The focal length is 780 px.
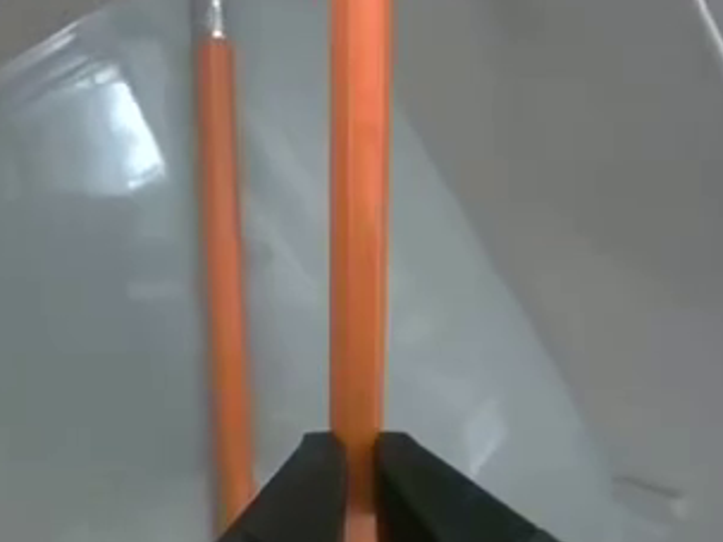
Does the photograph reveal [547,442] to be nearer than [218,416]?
No

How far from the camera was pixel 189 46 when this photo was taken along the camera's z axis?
165 millimetres

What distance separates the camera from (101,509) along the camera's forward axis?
6.18 inches

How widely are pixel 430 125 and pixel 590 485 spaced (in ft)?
0.319

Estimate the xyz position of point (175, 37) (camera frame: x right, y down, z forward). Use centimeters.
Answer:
(-4.0, -4.9, 16.4)

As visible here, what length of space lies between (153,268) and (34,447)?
0.045 metres

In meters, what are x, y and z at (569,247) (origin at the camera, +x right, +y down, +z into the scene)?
(0.047, -0.005, 0.184)

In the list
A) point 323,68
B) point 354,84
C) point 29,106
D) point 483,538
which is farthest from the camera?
point 323,68

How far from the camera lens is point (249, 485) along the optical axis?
6.35 inches

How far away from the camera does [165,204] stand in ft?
0.532

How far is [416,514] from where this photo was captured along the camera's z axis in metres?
0.080

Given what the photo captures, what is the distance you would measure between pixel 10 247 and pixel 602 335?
134 mm

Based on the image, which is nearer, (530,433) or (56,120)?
(56,120)

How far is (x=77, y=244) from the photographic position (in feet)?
0.514

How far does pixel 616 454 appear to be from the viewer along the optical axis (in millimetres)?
197

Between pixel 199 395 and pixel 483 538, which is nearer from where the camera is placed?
pixel 483 538

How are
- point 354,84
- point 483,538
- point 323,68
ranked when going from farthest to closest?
point 323,68, point 354,84, point 483,538

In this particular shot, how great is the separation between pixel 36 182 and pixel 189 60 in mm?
41

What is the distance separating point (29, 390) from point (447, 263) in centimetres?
9.7

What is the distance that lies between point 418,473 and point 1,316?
102 mm

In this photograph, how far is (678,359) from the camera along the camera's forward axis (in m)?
0.172

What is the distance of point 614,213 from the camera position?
16.9 centimetres

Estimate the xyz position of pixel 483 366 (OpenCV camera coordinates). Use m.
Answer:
(0.028, 0.023, 0.186)
